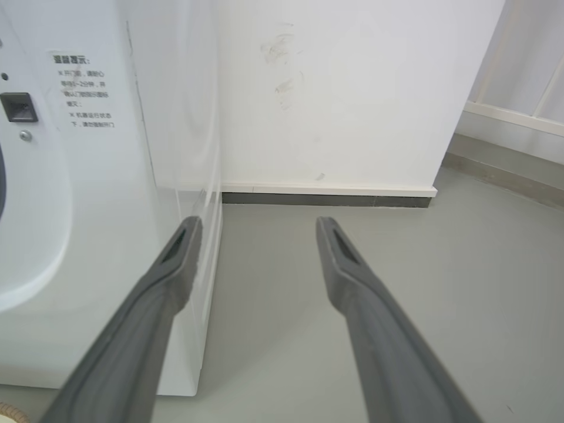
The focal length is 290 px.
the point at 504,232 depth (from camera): 0.930 meters
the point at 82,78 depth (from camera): 0.173 meters
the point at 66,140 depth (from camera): 0.194 meters
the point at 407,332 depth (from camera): 0.070 meters
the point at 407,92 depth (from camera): 0.781 meters
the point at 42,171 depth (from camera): 0.226 meters
